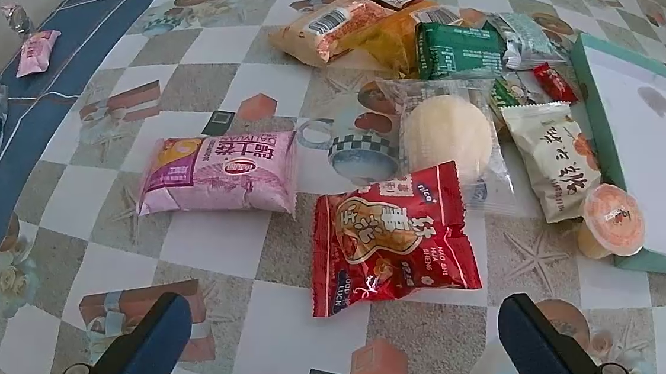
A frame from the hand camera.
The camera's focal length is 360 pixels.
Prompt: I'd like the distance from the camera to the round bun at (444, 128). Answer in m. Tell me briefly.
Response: Maybe 0.200m.

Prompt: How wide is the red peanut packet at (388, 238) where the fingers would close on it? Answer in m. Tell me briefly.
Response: That'd be about 0.081m.

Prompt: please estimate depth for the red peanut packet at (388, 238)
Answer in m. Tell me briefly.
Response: Depth: 0.167m.

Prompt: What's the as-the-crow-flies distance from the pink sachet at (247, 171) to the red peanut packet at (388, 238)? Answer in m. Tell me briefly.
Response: 0.086m

